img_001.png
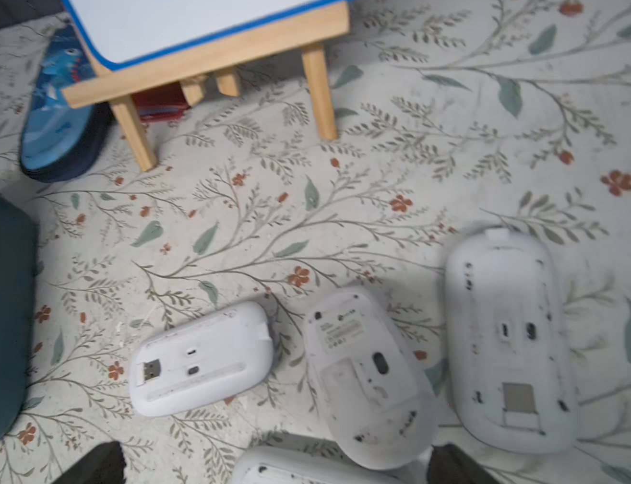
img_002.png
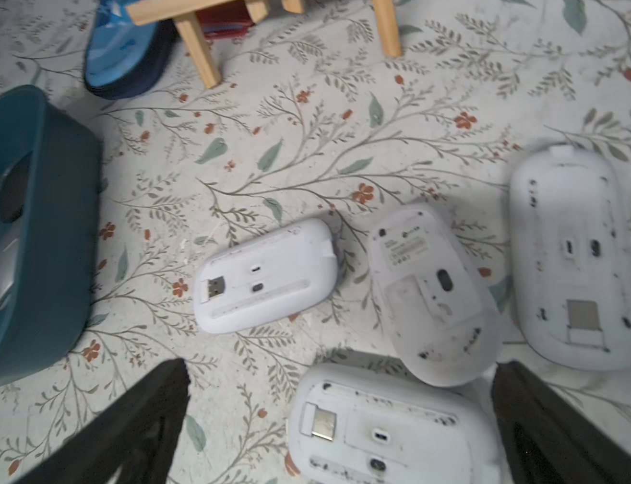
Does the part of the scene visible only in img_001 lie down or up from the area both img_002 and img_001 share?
Up
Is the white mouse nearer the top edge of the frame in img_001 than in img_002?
No
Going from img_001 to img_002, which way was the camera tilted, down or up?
Down
